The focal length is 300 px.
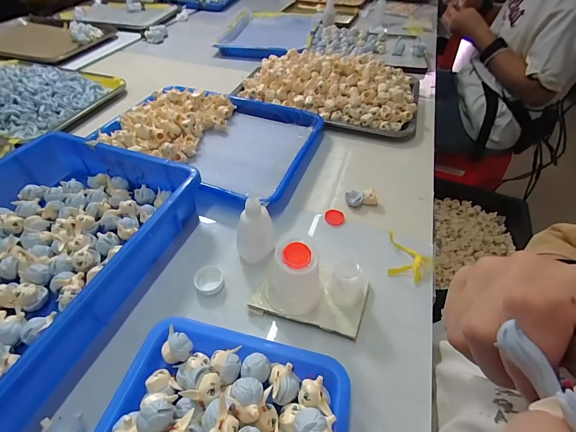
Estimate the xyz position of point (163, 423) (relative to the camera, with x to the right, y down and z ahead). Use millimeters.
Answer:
(-84, 140, 196)

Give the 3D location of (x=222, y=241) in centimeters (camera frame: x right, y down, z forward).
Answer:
(-8.1, 3.2, 36.2)

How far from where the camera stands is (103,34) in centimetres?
78.5

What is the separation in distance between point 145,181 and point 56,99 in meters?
0.330

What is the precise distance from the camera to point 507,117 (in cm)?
84.4

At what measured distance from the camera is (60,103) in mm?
534

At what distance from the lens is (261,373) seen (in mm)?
234

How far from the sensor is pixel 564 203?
1584 millimetres

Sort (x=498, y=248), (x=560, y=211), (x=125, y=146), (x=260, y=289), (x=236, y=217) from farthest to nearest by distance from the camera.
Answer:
(x=560, y=211)
(x=498, y=248)
(x=125, y=146)
(x=236, y=217)
(x=260, y=289)

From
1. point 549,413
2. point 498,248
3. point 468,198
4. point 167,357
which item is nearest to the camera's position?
point 549,413

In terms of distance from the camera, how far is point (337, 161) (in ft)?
1.601

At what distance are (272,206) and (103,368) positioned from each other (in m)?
0.235

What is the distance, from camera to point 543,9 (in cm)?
68.2

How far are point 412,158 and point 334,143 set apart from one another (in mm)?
129

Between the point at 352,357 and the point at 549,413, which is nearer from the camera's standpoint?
the point at 549,413

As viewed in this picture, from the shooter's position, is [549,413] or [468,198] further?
[468,198]

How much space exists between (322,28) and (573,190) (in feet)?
5.289

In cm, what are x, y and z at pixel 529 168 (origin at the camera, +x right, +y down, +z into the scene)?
(75.8, -14.8, 96.1)

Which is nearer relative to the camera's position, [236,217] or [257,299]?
[257,299]

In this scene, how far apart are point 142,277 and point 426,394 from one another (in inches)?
11.43

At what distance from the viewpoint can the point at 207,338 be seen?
258 mm

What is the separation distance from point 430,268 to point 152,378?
0.297 m

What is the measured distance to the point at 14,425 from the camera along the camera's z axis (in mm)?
206
